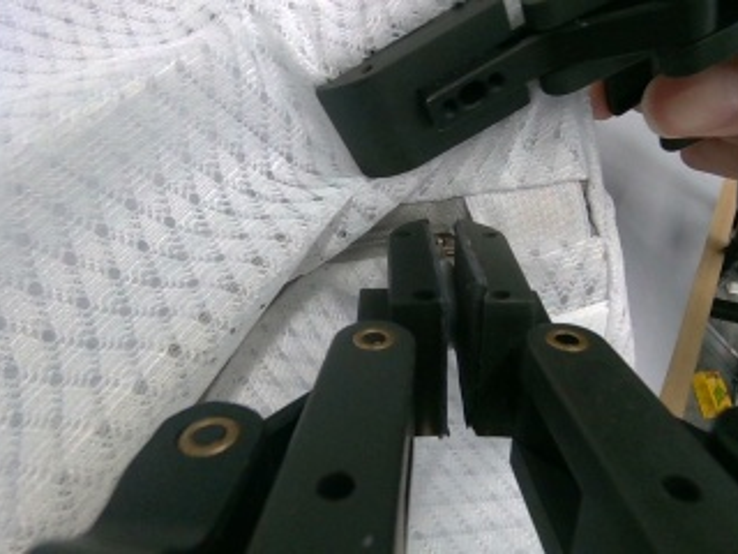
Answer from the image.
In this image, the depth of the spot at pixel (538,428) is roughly seven centimetres.
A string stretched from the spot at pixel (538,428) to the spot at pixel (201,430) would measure five centimetres.
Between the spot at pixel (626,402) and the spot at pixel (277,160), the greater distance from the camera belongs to the spot at pixel (277,160).
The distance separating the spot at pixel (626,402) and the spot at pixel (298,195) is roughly nine centimetres.
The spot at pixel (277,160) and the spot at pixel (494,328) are seven centimetres apart.
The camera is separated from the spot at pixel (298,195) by thirteen centimetres.
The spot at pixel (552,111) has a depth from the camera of twelve centimetres.
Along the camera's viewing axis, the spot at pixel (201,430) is six centimetres out.
